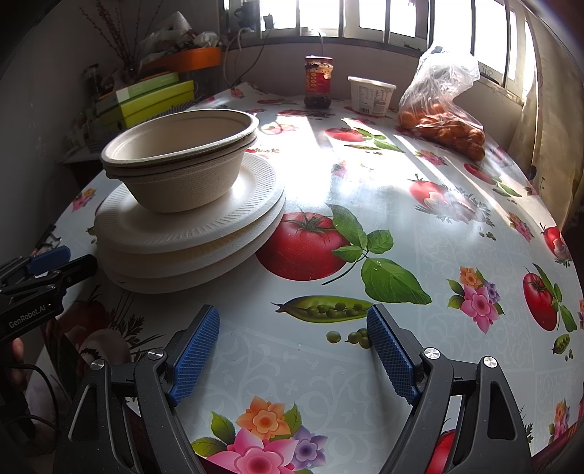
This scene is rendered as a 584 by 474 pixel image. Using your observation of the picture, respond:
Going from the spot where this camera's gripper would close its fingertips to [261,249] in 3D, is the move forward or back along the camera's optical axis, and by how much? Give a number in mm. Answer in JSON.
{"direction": "forward", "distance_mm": 29}

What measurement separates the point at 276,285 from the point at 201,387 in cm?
7.6

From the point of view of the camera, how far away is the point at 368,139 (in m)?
0.32

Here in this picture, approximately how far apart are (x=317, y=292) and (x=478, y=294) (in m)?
0.13

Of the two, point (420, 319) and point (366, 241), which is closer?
point (420, 319)

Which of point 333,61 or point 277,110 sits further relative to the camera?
point 333,61

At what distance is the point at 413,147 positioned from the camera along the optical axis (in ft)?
1.01

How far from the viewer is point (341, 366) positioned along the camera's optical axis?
0.10 meters

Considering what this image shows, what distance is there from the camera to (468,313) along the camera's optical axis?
11.5cm

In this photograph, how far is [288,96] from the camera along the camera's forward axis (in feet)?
2.01

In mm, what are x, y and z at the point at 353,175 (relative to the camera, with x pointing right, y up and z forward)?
(67, 79, 228)

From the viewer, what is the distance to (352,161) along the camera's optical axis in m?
0.25

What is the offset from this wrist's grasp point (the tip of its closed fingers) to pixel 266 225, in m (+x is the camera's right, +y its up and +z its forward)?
(-0.017, 0.051, 0.020)

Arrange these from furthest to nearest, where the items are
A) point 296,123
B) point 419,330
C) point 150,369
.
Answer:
point 296,123 → point 419,330 → point 150,369

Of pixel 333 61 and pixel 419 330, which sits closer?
pixel 419 330

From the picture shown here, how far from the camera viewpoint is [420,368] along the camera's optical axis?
0.06m

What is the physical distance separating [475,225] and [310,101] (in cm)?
45.6

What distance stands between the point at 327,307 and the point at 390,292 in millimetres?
43

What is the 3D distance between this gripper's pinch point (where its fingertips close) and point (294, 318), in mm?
8

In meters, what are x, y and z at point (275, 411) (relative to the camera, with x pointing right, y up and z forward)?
(-0.008, -0.079, 0.087)

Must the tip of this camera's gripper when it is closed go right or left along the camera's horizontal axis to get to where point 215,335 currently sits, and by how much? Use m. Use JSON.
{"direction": "left", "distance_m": 0.042}

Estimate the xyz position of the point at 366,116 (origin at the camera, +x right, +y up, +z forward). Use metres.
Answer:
(0.172, 0.302, 0.431)

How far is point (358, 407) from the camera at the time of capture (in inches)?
3.41

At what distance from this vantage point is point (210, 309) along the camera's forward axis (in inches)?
4.24

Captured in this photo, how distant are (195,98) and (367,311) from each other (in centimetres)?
81.5

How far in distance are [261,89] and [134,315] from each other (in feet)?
2.53

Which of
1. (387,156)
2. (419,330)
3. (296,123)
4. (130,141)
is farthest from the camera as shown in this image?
(296,123)
